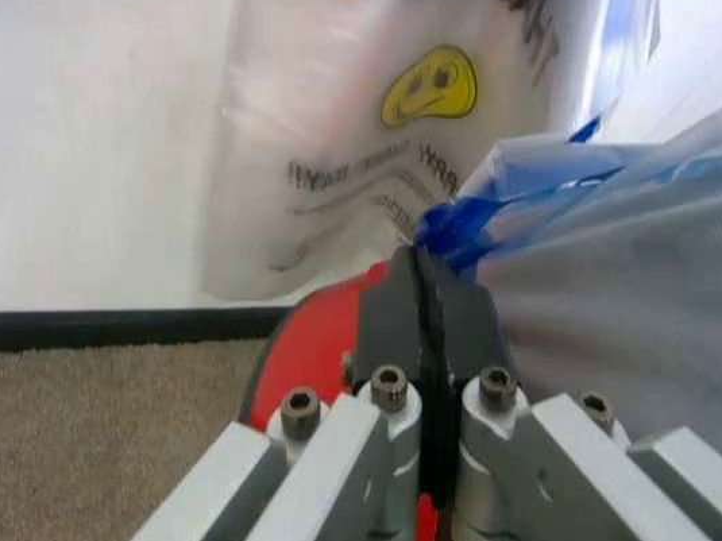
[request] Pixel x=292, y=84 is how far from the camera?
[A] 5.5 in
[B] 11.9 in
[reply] B
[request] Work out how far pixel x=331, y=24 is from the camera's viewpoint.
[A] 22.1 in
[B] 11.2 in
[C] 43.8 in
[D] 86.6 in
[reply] B
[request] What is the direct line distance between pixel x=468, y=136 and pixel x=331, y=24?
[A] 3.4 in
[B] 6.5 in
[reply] B
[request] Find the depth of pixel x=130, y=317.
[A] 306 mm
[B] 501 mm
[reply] B
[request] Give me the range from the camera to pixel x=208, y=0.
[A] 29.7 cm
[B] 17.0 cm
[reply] A
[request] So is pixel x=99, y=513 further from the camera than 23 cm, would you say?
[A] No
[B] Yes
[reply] B
